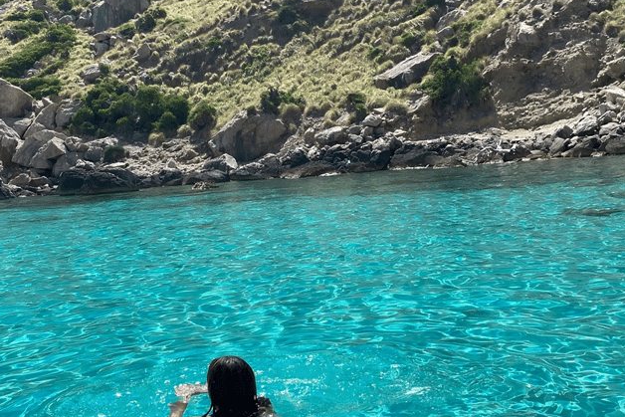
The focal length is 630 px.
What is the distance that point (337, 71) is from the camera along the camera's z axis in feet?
160

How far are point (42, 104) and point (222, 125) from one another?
14.2m

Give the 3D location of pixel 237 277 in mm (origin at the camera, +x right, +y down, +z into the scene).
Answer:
(-1250, 1142, 10507)

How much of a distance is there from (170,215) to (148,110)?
28.5 m

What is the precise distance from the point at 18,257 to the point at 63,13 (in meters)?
60.0

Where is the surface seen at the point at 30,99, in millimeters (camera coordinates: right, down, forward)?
(-20938, -8122, 46721)

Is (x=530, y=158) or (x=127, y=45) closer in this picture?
(x=530, y=158)

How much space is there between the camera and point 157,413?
5.43 meters

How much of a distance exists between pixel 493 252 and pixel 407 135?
2981 centimetres

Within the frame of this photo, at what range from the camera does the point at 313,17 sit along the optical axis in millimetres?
55352

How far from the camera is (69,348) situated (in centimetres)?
725

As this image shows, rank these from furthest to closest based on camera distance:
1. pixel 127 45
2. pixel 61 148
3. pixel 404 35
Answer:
pixel 127 45 → pixel 404 35 → pixel 61 148

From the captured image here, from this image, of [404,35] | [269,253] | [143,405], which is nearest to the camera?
[143,405]

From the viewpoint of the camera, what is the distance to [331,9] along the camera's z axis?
55.3 m

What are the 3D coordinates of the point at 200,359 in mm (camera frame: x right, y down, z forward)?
(-1182, 1598, 6661)

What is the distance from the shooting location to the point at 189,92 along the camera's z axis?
5115cm

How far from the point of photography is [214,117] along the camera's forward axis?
46.4 metres

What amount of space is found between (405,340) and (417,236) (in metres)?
6.55

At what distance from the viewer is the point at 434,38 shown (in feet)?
154

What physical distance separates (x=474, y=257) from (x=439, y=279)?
157 centimetres

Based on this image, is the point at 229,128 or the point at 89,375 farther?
the point at 229,128

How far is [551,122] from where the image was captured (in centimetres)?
3807

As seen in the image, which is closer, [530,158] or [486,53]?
[530,158]
